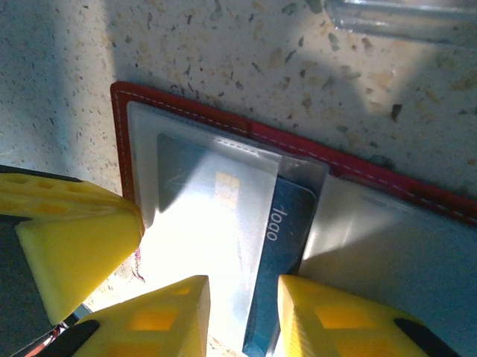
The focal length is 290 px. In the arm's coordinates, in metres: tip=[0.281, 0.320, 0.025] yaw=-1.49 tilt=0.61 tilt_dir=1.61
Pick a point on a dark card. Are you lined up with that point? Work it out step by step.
Dark card: pixel (287, 224)
Spot straight below the gripper: (256, 276)
Error right in the image ~ 0.010 m
Error up in the image ~ 0.025 m
Image right, in the arm's axes = (cos(yaw), sin(yaw)) = (cos(-1.49), sin(-1.49)) = (0.081, -0.997)
Image up, in the arm's axes = (-sin(yaw), cos(yaw)) = (0.997, 0.081)
Move = error right * image right + error up * image up = 0.010 * (0.081, -0.997) + 0.025 * (0.997, 0.081) = (0.026, -0.008) m
Target = tip + move = (0.281, 0.320) + (0.026, -0.008) = (0.307, 0.312) m
Length of the move = sqrt(0.026**2 + (-0.008)**2) = 0.027 m
Lined up (within 0.02 m)? 0.027 >= 0.02, so no
